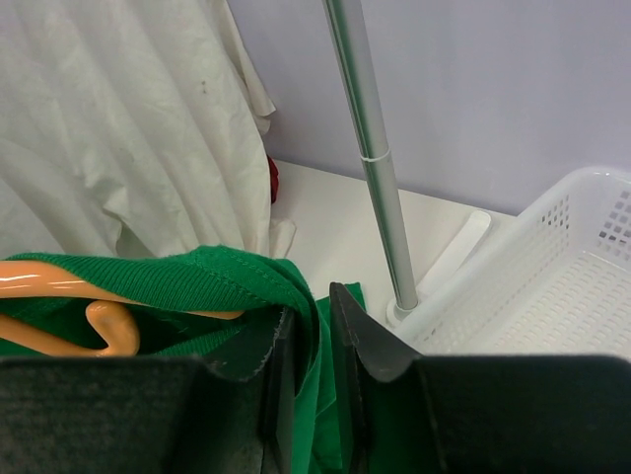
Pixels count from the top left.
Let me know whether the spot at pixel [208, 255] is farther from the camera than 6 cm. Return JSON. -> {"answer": true}
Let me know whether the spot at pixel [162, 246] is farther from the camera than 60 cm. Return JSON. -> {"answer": false}
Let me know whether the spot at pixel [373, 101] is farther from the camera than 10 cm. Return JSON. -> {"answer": true}
